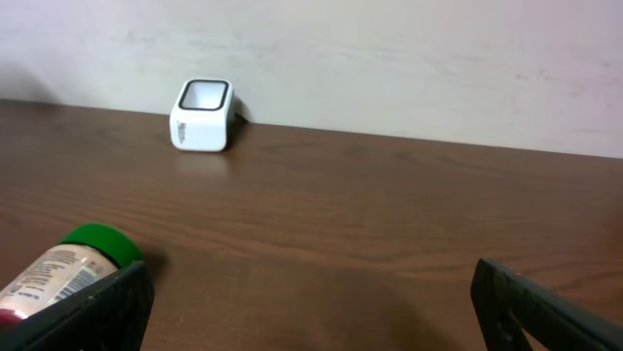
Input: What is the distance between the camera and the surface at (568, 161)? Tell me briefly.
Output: The z-distance from the camera to the surface at (568, 161) is 53.3 centimetres.
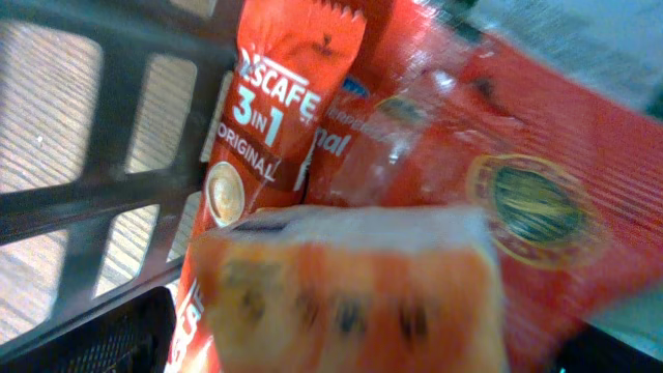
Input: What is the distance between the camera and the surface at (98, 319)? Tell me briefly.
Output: The z-distance from the camera to the surface at (98, 319) is 7.2 centimetres.
